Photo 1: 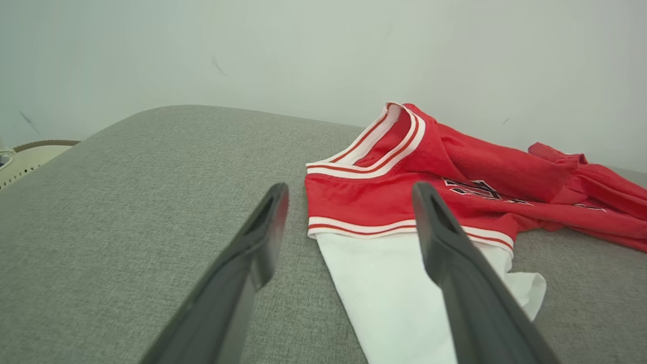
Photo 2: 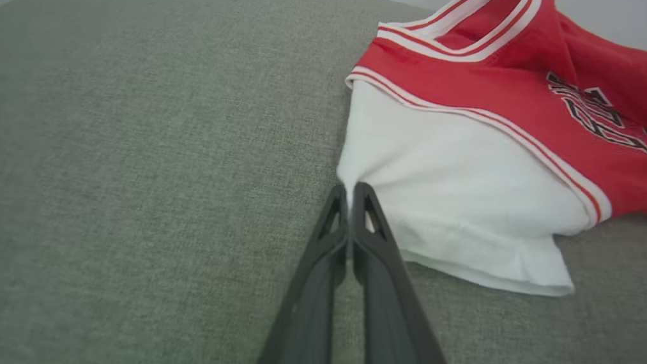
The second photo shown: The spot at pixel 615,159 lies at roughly 16 centimeters from the camera.
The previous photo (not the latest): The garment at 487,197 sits 27 centimeters from the camera.
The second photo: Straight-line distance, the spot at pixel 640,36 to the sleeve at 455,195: 66 centimeters.
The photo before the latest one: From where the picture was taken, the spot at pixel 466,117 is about 57 centimeters away.
